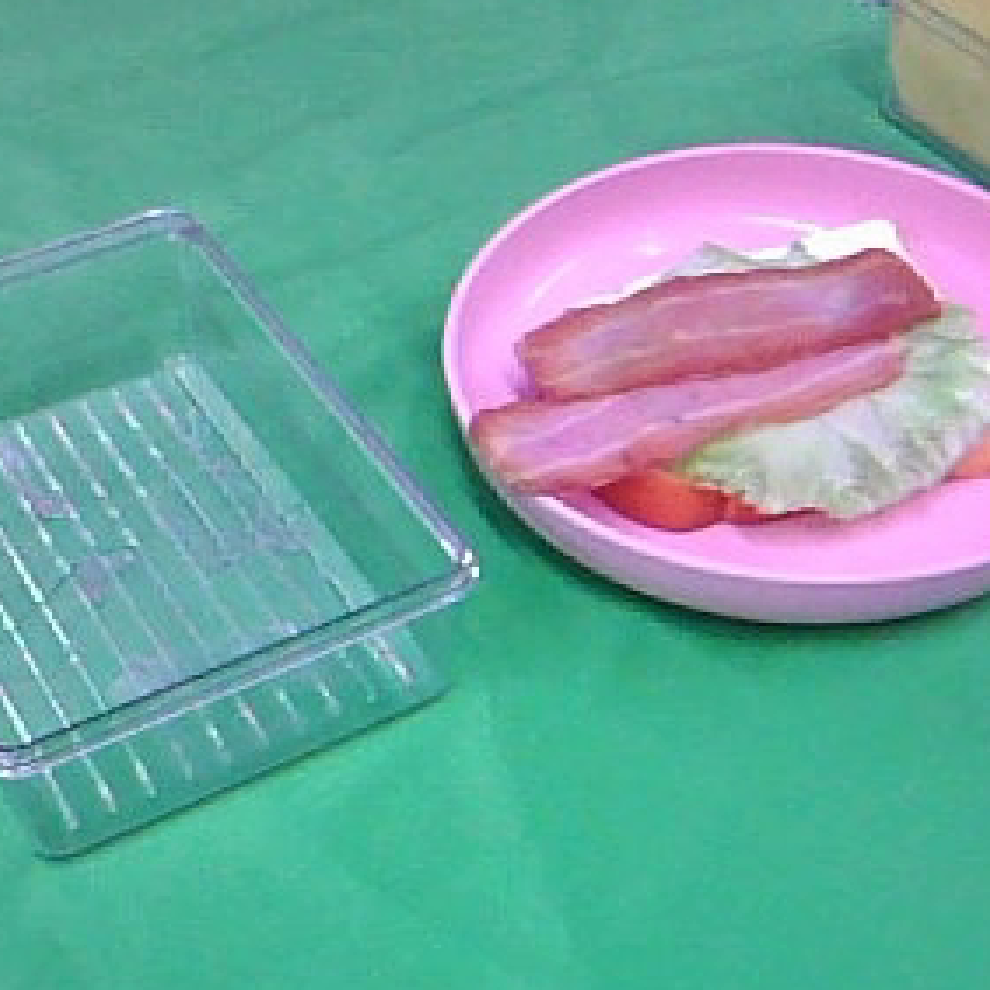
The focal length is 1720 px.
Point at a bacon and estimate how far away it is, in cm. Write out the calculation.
Position in the image: (715, 320)
Opposite edges: (519, 355), (927, 289)
Apparent size = √((927 − 519)² + (355 − 289)²) = 413 px
Real size ≈ 12.6 cm
Depth = focal length × real size / apparent size = 1720 × 12.6 / 413 = 52.5 cm
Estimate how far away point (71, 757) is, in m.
0.402
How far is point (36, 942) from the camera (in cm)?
42.2
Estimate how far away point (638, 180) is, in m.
0.581
